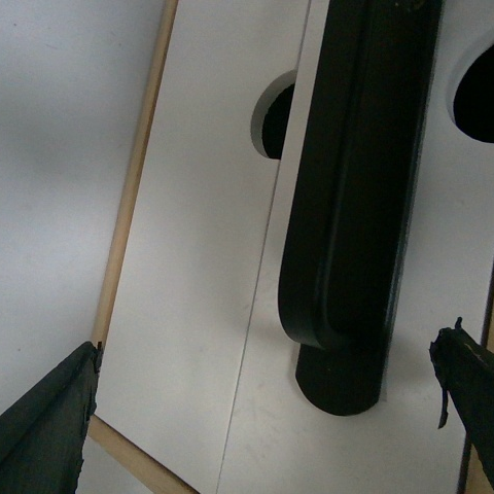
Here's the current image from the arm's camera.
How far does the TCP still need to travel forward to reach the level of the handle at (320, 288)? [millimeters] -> Roughly 18 mm.
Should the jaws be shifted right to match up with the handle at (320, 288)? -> Yes.
